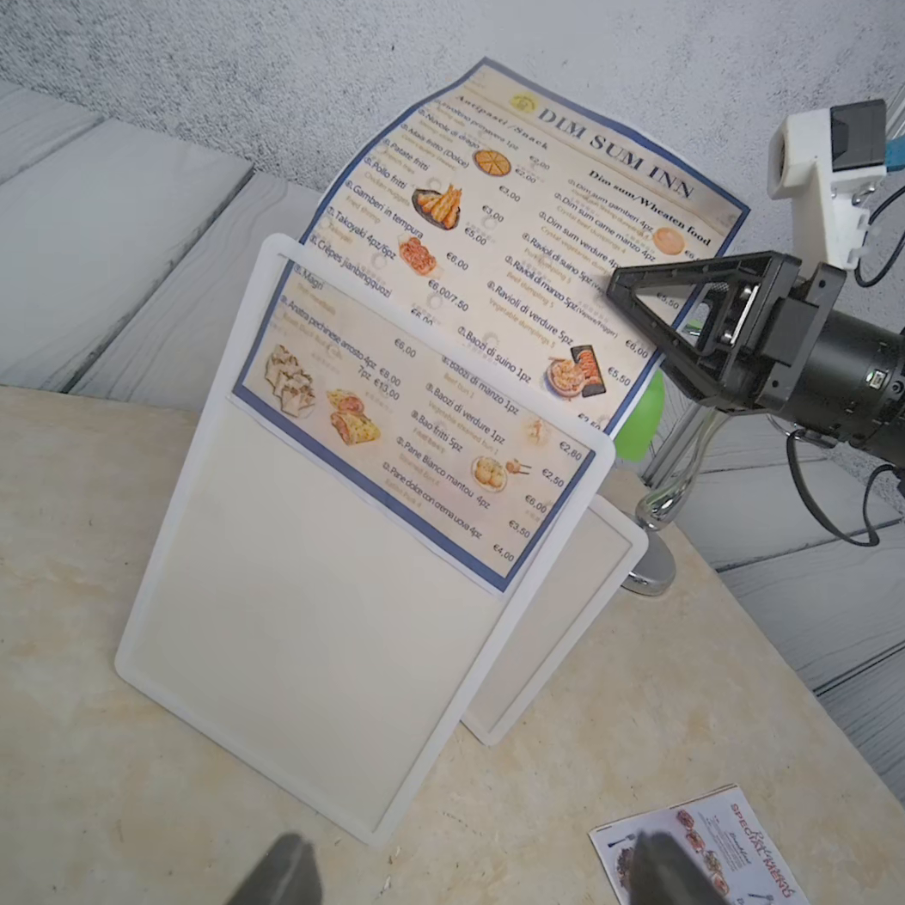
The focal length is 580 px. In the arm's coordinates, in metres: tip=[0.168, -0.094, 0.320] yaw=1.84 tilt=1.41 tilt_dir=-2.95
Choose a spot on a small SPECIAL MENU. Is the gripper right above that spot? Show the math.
Small SPECIAL MENU: pixel (464, 463)
Spot straight below the gripper: below the image
Offset right in the image ≈ 0.032 m
Offset up in the image ≈ 0.228 m
Image right, in the arm's axes = (cos(yaw), sin(yaw)) = (cos(1.84), sin(1.84)) = (-0.266, 0.964)
Image up, in the arm's axes = (-sin(yaw), cos(yaw)) = (-0.964, -0.266)
Move = offset right · image right + offset up · image up = 0.032 · (-0.266, 0.964) + 0.228 · (-0.964, -0.266) = (-0.228, -0.030) m
Goal = tip + move = (0.168, -0.094) + (-0.228, -0.030) = (-0.060, -0.124) m
Distance to move = √((-0.228)² + (-0.030)²) = 0.230 m
Lined up (within 0.02 m)? 0.230 ≥ 0.02, so no
